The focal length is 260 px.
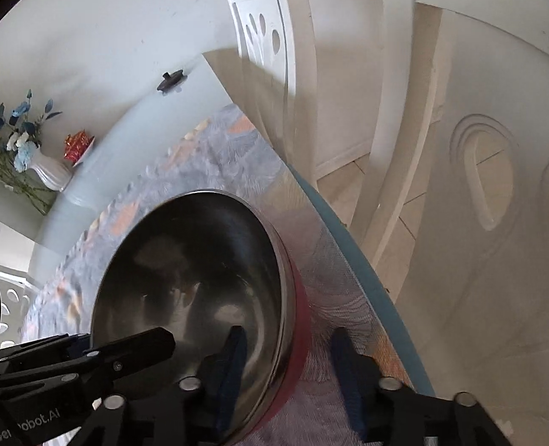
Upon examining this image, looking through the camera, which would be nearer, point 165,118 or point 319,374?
point 319,374

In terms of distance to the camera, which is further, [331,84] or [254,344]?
[331,84]

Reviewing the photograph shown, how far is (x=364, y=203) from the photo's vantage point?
0.222 metres

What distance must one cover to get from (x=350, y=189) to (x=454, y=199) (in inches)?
37.11

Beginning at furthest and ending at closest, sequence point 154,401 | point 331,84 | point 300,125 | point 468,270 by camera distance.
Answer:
point 331,84
point 300,125
point 468,270
point 154,401

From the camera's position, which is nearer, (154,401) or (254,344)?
(154,401)

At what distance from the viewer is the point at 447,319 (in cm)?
15.6

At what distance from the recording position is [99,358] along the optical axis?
0.282ft

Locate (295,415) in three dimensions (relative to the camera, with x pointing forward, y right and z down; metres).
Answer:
(0.103, 0.010, 0.094)

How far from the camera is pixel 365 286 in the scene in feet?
0.398

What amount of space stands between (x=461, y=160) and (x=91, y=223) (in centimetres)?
45.3

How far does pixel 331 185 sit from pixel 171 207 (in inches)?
40.24

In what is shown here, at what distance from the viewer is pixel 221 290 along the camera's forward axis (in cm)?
13.7

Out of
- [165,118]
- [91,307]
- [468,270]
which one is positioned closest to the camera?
[468,270]

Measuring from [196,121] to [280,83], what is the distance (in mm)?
149

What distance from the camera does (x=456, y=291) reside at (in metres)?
0.145

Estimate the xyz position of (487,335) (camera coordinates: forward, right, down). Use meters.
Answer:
(0.115, 0.139, 0.066)

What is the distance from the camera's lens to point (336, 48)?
0.726 meters

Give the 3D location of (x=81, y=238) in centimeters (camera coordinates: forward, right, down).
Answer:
(33.4, -30.8, 0.9)

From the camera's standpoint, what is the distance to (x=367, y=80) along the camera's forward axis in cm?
84.2

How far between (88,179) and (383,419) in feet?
2.126

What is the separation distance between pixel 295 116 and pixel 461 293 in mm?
300

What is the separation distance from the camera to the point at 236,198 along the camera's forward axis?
0.345 ft
